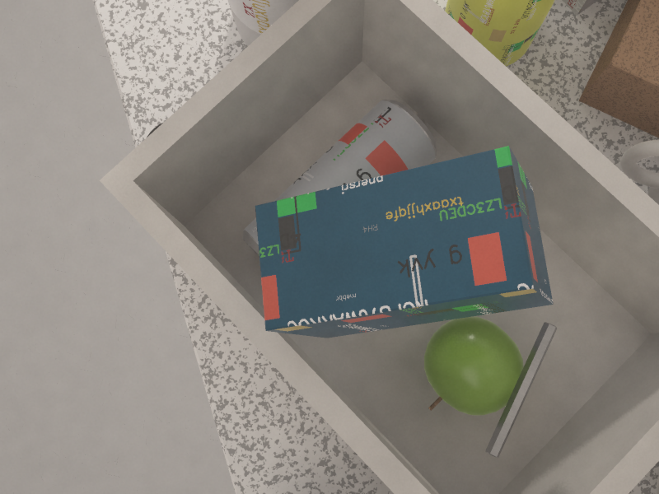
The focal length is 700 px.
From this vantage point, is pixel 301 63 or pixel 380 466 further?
pixel 301 63

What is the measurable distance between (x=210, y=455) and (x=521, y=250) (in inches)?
41.13

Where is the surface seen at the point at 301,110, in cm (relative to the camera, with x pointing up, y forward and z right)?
(9.6, 48.8, -1.9)

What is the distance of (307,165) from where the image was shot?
19.35 inches

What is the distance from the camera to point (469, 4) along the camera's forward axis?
1.425 feet

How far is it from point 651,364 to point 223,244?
28.3 cm

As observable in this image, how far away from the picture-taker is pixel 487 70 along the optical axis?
37.7cm

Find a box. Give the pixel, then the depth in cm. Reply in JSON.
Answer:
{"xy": [404, 249], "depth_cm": 30.4}

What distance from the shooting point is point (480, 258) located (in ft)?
0.952

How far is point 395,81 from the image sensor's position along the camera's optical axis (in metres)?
0.482

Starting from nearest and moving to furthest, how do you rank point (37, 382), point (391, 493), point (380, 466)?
1. point (380, 466)
2. point (391, 493)
3. point (37, 382)

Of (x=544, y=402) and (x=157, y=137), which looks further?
(x=544, y=402)

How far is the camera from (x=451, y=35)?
381 millimetres

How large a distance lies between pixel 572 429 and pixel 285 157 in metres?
0.261

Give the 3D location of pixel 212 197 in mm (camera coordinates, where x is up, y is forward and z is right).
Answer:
(35, 484, -82)

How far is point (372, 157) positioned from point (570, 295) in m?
0.166

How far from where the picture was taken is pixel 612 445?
362 mm

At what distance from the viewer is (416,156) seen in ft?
1.460
